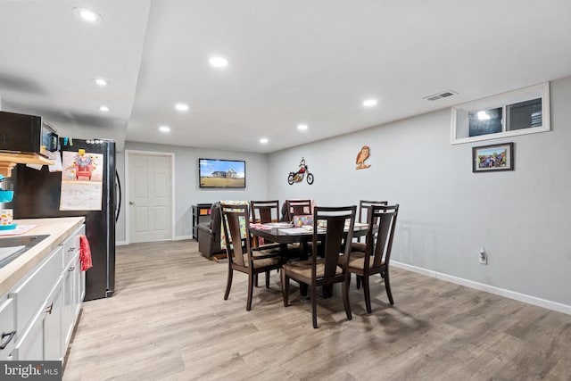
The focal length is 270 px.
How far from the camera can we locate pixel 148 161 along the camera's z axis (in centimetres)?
638

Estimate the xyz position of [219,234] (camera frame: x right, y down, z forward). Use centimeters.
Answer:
(-112, 75, 470)

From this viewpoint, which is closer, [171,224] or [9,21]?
[9,21]

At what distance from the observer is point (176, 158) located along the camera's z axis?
6.57 meters

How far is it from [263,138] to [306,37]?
3.80 m

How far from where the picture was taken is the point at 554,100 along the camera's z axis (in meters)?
2.77

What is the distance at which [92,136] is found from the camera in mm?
4473

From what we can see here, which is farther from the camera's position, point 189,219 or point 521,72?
point 189,219

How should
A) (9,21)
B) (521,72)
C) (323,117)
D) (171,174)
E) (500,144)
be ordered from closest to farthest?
1. (9,21)
2. (521,72)
3. (500,144)
4. (323,117)
5. (171,174)

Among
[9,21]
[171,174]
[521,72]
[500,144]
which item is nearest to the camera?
[9,21]

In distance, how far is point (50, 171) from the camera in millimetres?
2682

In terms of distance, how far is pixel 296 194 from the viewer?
673cm

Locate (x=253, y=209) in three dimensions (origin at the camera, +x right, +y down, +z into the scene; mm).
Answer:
(-456, 270, 3955)

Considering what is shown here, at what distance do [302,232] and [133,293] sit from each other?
2.14 meters

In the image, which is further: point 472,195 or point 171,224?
point 171,224

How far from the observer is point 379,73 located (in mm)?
2611

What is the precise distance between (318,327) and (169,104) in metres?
3.09

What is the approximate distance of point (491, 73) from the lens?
103 inches

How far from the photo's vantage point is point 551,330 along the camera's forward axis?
2346 mm

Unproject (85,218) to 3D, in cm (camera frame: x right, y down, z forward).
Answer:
(-208, 29, 286)

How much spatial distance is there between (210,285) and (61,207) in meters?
1.78

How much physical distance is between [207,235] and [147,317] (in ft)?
7.40

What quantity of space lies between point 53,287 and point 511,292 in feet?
13.6
